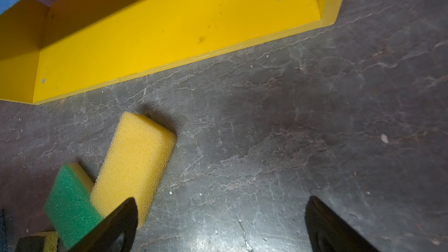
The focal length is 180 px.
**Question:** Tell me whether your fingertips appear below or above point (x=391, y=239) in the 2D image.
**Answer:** The fingertips appear above point (x=391, y=239) in the 2D image.

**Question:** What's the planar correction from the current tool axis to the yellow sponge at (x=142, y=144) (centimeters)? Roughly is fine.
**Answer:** The sideways and vertical offset from the gripper's axis to the yellow sponge at (x=142, y=144) is 9 cm to the left and 3 cm down.

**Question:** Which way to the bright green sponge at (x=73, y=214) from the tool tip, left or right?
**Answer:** Left.

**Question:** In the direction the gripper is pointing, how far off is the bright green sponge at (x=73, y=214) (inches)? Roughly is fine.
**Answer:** Around 3 in to go.

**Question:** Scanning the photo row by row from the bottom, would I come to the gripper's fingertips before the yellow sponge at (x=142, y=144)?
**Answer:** Yes.

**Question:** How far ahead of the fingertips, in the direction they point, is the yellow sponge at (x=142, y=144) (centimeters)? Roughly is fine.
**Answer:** I'd say 9 cm.

